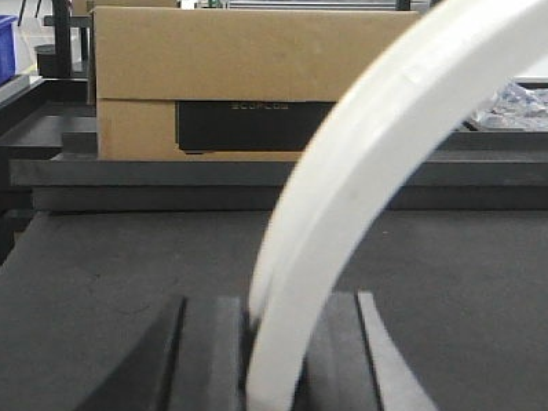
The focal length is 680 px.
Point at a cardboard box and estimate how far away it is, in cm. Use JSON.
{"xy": [212, 84], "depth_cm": 96.3}
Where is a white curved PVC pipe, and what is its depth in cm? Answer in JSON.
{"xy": [537, 2], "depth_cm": 8.0}
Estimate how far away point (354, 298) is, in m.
0.103
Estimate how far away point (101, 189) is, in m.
0.966
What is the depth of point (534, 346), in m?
0.699
